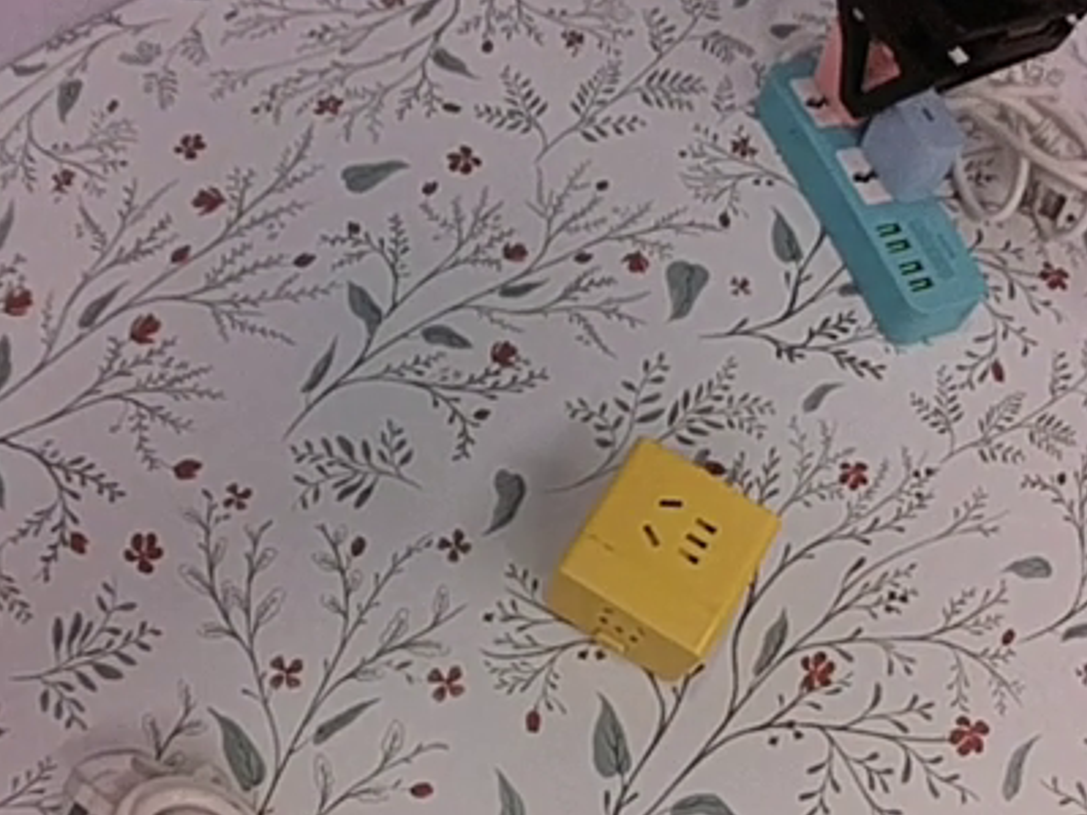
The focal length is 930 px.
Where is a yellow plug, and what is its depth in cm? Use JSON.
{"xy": [655, 576], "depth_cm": 30.6}
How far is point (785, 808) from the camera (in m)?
0.339
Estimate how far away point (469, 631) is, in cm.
35.4
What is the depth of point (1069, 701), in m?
0.363
